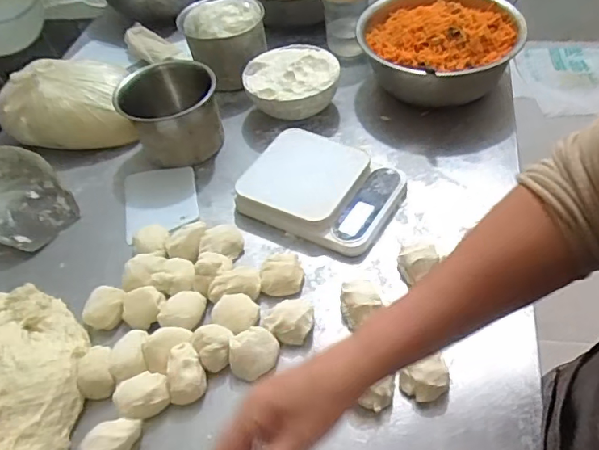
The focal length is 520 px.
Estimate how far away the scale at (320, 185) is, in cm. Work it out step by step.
Edge pixels: (253, 162), (392, 219)
Physical size ≈ 19.4 cm
Size in pixels = √((392 − 253)² + (219 − 162)²) = 150 px
Distance = focal length × physical size / size in pixels = 520 × 19.4 / 150 = 67.3 cm
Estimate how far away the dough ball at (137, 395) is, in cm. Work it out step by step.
Edge pixels: (112, 396), (169, 396)
Physical size ≈ 5.7 cm
Size in pixels = 169 − 112 = 57 px
Distance = focal length × physical size / size in pixels = 520 × 5.7 / 57 = 52.0 cm
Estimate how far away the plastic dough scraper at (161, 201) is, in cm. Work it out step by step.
Edge pixels: (130, 174), (130, 245)
Physical size ≈ 9.5 cm
Size in pixels = 245 − 174 = 71 px
Distance = focal length × physical size / size in pixels = 520 × 9.5 / 71 = 69.6 cm
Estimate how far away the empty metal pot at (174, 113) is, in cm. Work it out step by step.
Edge pixels: (116, 110), (219, 111)
Physical size ≈ 14.7 cm
Size in pixels = √((219 − 116)² + (111 − 110)²) = 103 px
Distance = focal length × physical size / size in pixels = 520 × 14.7 / 103 = 74.2 cm
